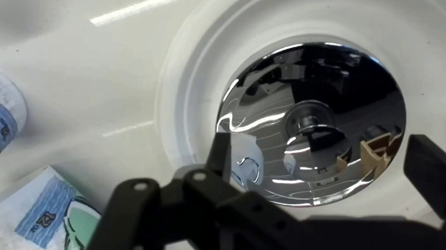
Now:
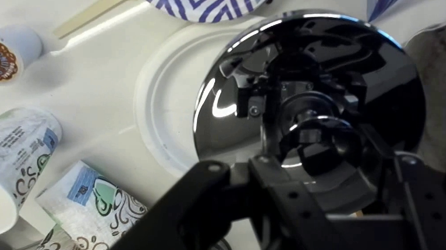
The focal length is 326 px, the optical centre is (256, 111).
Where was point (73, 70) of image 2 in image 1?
[62, 9]
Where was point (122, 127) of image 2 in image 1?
[129, 120]
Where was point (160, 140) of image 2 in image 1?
[189, 149]
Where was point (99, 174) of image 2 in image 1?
[78, 194]
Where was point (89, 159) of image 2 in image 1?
[65, 166]
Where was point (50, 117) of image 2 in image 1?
[9, 87]
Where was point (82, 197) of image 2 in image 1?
[43, 233]
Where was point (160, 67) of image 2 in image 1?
[220, 20]
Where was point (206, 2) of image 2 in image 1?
out of view
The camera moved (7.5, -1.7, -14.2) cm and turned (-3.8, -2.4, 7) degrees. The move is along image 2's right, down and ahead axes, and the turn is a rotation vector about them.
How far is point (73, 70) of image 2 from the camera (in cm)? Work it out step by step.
In image 1: (62, 9)
Lens distortion: small
Without the rotation = (62, 9) rotated by (3.8, 2.4, -7) degrees = (64, 11)
Shift in y = 11 - 70 = -59 px
Pixels from centre = 11 - 111 = -100 px
Depth = (focal length * move down - pixels from centre * move ahead) / shift = (326 * (-1.7) - (-100) * (-14.2)) / (-59) = (-554.2 - 1420) / (-59) = -1974.2 / (-59) = 33.5 cm
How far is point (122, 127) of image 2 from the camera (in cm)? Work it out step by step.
In image 1: (129, 120)
Lens distortion: small
Without the rotation = (129, 120) rotated by (3.8, 2.4, -7) degrees = (145, 113)
Shift in x = 145 - 122 = 23 px
Pixels from centre = 145 - 256 = -111 px
Depth = (focal length * move right - pixels from centre * move ahead) / shift = (326 * 7.5 - (-111) * (-14.2)) / 23 = (2445 - 1576.2) / 23 = 868.8 / 23 = 37.8 cm
